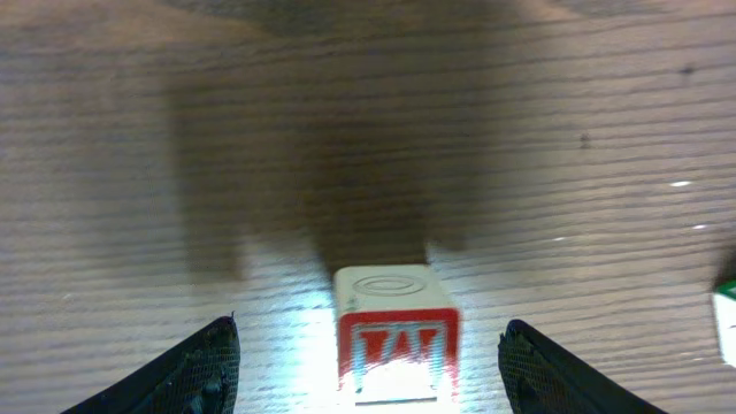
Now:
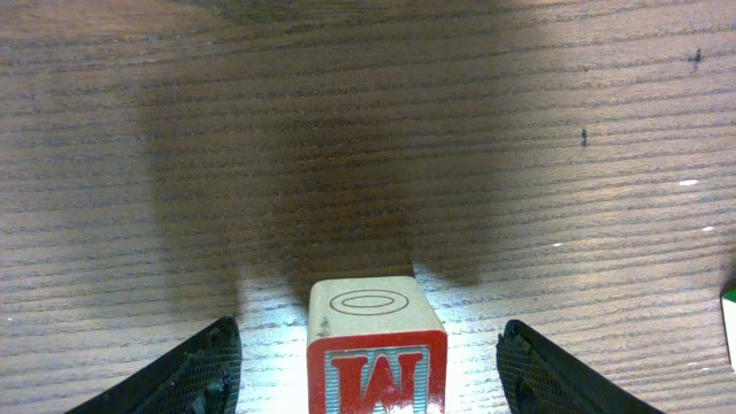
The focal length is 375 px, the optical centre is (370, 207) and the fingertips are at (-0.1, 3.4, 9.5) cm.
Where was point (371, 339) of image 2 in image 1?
[393, 316]
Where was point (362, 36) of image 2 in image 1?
[386, 48]
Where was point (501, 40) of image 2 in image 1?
[510, 53]
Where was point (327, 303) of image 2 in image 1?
[351, 286]
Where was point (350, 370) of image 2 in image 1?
[374, 342]
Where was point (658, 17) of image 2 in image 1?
[651, 34]
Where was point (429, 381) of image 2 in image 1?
[444, 353]
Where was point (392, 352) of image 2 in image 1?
[412, 327]
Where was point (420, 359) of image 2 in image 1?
[436, 334]
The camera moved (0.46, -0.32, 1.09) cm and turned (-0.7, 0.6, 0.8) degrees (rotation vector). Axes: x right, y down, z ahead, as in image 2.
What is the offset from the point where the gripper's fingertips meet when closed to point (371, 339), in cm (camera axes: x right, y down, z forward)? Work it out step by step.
Same point in image 1: (393, 316)
Lens distortion: small
Without the rotation = (393, 316) rotated by (0.7, -0.6, -0.8) degrees = (390, 311)
Disparity in y = 311 - 339 = -28 px
Pixels from centre = 311 - 207 = 104 px
Depth = (focal length · move down - pixels from centre · move ahead) / disparity = (375 · (-0.32) - 104 · 1.09) / (-28) = (-120 - 113.36) / (-28) = -233.36 / (-28) = 8.3 cm
Right of the camera = (x - centre x) · depth / focal length = (371 - 370) · 8.3 / 375 = 0.0 cm
Down from the camera = (y - centre y) · depth / focal length = (339 - 207) · 8.3 / 375 = 2.9 cm
Offset = (right, down, depth) - fingertips = (0.0, 2.9, 8.3) - (-0.1, 3.4, 9.5) = (0.1, -0.5, -1.2) cm
Would the fingertips close on that exact spot? yes
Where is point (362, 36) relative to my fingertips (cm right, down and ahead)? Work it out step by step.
Same point in image 1: (386, 48)
Lens distortion: small
Without the rotation = (386, 48) rotated by (0.7, -0.6, -0.8) degrees = (380, 42)
Disparity in x = 380 - 362 = 18 px
Pixels from centre = 380 - 370 = 10 px
Depth = (focal length · move right - pixels from centre · move ahead) / disparity = (375 · 0.46 - 10 · 1.09) / 18 = (172.5 - 10.9) / 18 = 161.6 / 18 = 9.0 cm
Right of the camera = (x - centre x) · depth / focal length = (362 - 370) · 9.0 / 375 = -0.2 cm
Down from the camera = (y - centre y) · depth / focal length = (36 - 207) · 9.0 / 375 = -4.1 cm
Offset = (right, down, depth) - fingertips = (-0.2, -4.1, 9.0) - (-0.1, 3.4, 9.5) = (-0.1, -7.5, -0.5) cm
Would the fingertips close on that exact spot? no
